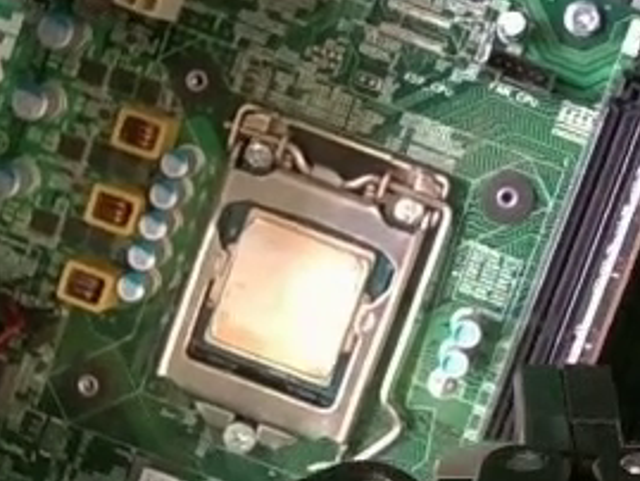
Relative to the camera, the point at column 72, row 13 sits at a depth of 22.2 centimeters.
Relative to the camera, the point at column 522, row 48 sits at a depth of 20.3 centimeters.
Relative to the camera, the point at column 234, row 167 sits at a depth of 21.7 centimeters.
Relative to the camera, the point at column 267, row 413 sits at a depth of 22.2 centimeters.
Relative to the camera, the point at column 46, row 415 sits at a depth of 23.7 centimeters.
